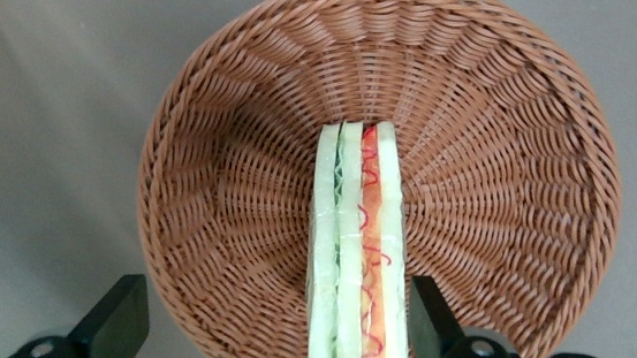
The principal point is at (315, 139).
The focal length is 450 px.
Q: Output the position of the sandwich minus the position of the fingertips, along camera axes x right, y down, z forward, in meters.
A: (0.036, 0.008, 0.078)
